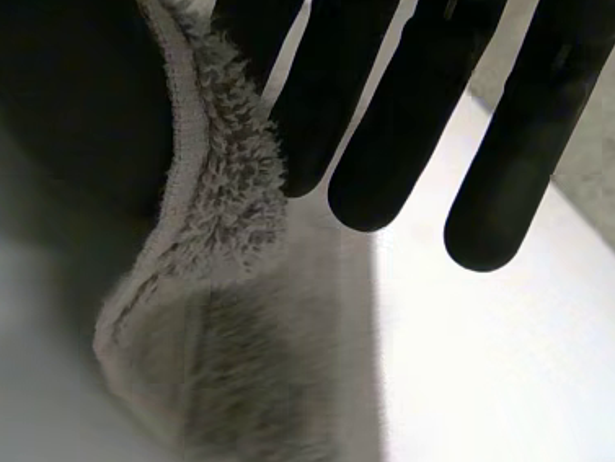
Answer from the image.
Q: Can you tell how far pixel (287, 286) is from the camera? Tell me briefly.
A: Approximately 8.5 inches.
Q: Of the two, pixel (88, 422) and pixel (426, 453), which is closest to the camera? Answer in a sentence.
A: That would be pixel (88, 422).
Q: in the picture how much farther away pixel (70, 333) is than pixel (539, 85)
Tell me briefly.
A: 1.2 inches more distance.
Q: what is distance of pixel (85, 325) to the camera
Answer in a sentence.
A: Pixel (85, 325) sits about 6.2 inches away.
Q: dist pixel (85, 325) to pixel (426, 453)? Answer in a sentence.
A: That's roughly 4.7 inches.
Q: How far away from the viewer does pixel (307, 359) sit? Answer in a sentence.
A: I'd estimate 7.9 inches.
Q: How far is pixel (539, 85) located from pixel (70, 333)? Answer in a sentence.
A: It's about 4.6 inches.
